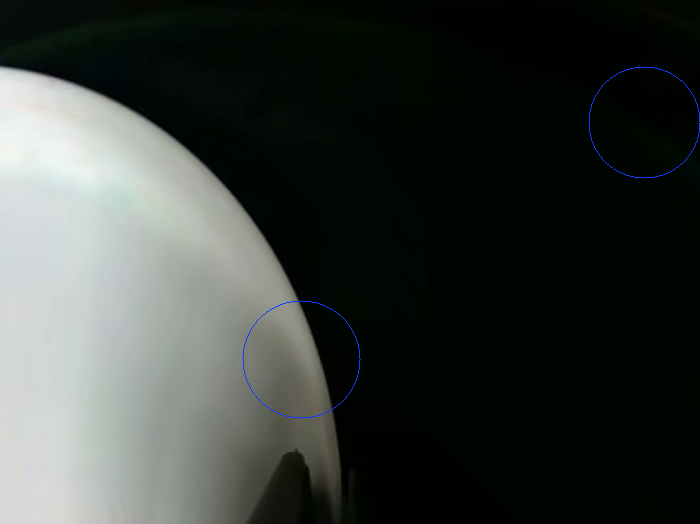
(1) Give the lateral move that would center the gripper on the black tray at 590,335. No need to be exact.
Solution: right 2 in
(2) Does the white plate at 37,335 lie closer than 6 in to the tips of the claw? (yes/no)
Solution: yes
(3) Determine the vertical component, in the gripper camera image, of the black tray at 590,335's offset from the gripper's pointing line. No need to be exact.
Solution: up 1 in
